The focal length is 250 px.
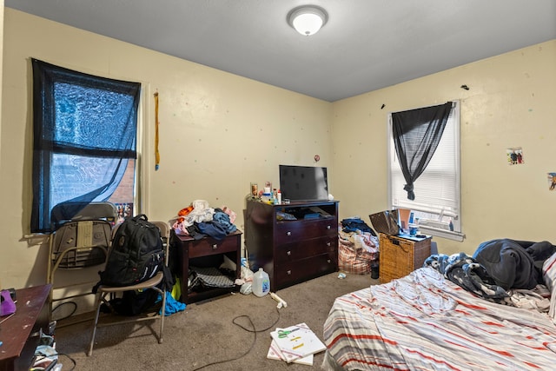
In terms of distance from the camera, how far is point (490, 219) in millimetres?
2541

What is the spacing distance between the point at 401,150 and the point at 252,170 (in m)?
1.93

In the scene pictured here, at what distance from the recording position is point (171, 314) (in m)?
2.16

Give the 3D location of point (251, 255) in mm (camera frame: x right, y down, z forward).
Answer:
(-321, 851, 2998)

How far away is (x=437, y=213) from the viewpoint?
2.93m

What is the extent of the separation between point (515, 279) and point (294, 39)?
237 centimetres

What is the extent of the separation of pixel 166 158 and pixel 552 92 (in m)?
3.62

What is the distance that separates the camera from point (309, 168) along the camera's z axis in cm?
328

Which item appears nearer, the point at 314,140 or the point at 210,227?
the point at 210,227

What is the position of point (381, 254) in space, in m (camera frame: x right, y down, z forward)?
(1.18, 0.78, 2.82)

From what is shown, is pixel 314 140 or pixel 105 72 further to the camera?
pixel 314 140

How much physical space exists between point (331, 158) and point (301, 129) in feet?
2.56

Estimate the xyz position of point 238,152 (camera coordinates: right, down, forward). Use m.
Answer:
(-0.49, -0.41, 3.04)

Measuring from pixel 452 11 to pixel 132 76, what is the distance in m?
2.73

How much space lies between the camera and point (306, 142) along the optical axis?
3.71 m

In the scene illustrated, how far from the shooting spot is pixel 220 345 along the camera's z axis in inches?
70.5

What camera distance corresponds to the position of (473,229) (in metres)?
2.65

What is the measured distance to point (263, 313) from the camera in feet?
7.22

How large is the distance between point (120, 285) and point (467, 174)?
3409mm

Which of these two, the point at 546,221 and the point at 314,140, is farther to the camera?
the point at 314,140

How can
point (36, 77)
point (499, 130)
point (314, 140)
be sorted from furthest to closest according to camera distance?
1. point (314, 140)
2. point (499, 130)
3. point (36, 77)

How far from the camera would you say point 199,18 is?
1937 mm

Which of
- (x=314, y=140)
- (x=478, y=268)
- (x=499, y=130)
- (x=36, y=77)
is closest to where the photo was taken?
(x=478, y=268)
